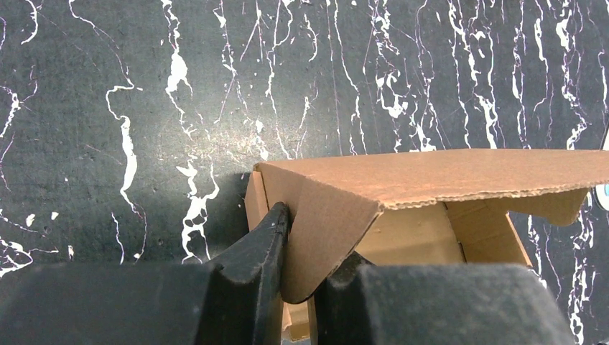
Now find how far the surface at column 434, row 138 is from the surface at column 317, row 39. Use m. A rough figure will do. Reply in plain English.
Between the surface at column 317, row 39 and the surface at column 434, row 138, the distance is 0.15 metres.

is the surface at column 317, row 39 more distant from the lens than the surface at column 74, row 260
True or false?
True.

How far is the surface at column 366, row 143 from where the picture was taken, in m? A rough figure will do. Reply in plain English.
From the viewpoint of this photo, the surface at column 366, row 143 is 0.28 metres away.

